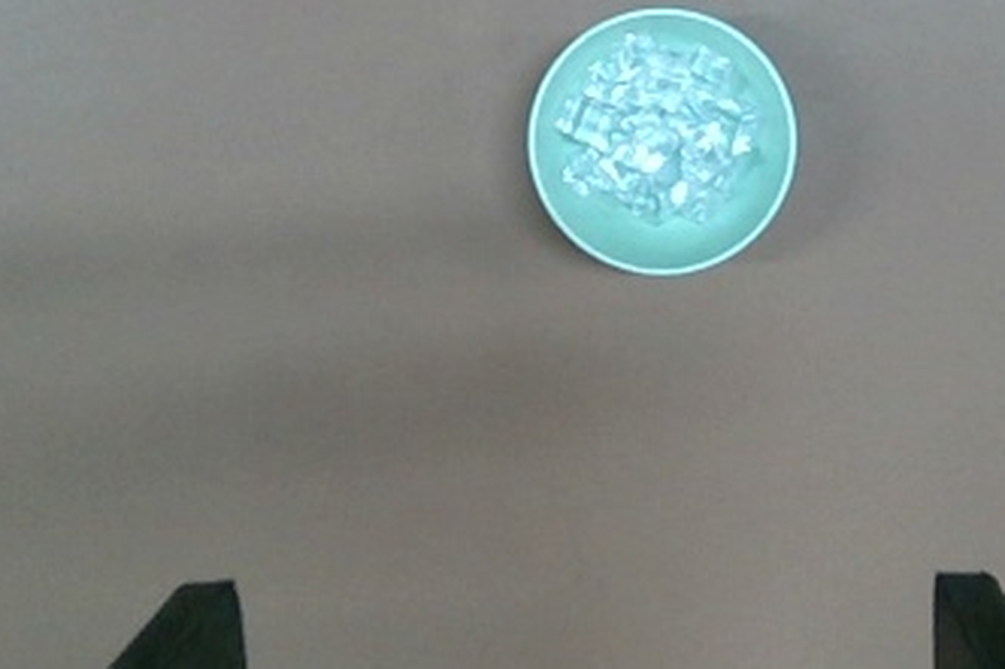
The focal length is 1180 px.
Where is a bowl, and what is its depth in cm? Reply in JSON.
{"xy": [670, 243], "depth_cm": 62.9}
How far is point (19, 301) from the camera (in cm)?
66.1
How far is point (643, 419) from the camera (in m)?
0.67
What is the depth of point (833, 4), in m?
0.63
